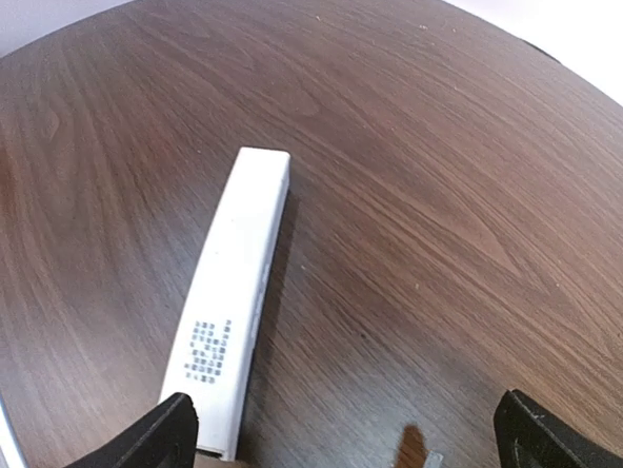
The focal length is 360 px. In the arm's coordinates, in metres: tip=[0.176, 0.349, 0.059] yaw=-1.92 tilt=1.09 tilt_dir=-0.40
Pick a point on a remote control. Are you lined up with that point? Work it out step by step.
Remote control: pixel (233, 326)
Where the gripper would land, going straight down: (335, 435)
Gap right in the image: about -0.042 m
Gap up in the image: about 0.038 m
Image right, in the arm's axes = (cos(yaw), sin(yaw)) = (cos(-1.92), sin(-1.92)) = (-0.342, -0.940)
Image up, in the arm's axes = (-sin(yaw), cos(yaw)) = (0.940, -0.342)
Move = gap right * image right + gap up * image up = -0.042 * (-0.342, -0.940) + 0.038 * (0.940, -0.342) = (0.050, 0.026) m
Goal = tip + move = (0.176, 0.349) + (0.050, 0.026) = (0.226, 0.375) m
Length of the move = sqrt(0.050^2 + 0.026^2) = 0.056 m
Lined up (within 0.02 m)? 0.056 >= 0.02, so no
